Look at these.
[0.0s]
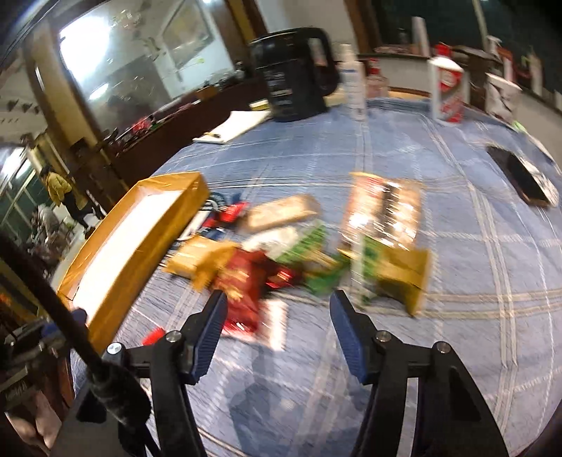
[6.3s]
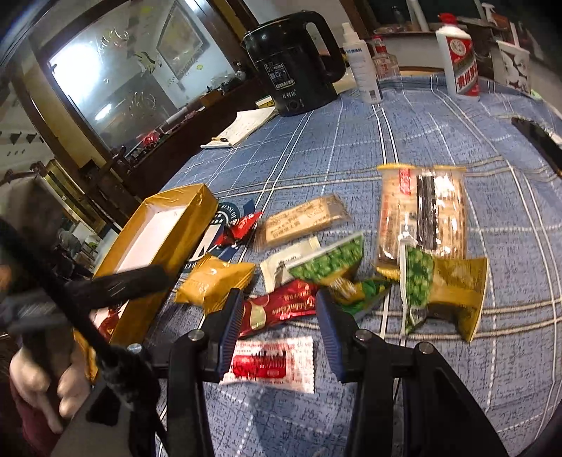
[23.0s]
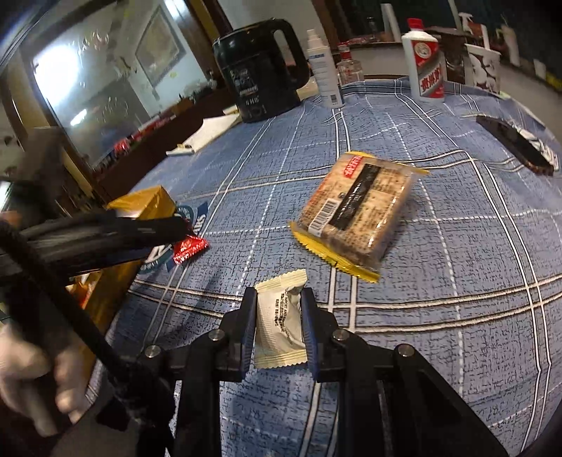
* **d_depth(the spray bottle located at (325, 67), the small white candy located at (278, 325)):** 19.2 centimetres
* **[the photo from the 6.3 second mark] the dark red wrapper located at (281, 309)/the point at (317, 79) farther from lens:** The point at (317, 79)
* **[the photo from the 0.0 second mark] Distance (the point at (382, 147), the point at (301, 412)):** 35.2 centimetres
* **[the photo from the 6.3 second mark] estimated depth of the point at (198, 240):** 27.3 centimetres
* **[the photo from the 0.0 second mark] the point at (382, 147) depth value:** 29.2 centimetres
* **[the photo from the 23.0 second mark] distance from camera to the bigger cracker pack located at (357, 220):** 13.5 centimetres
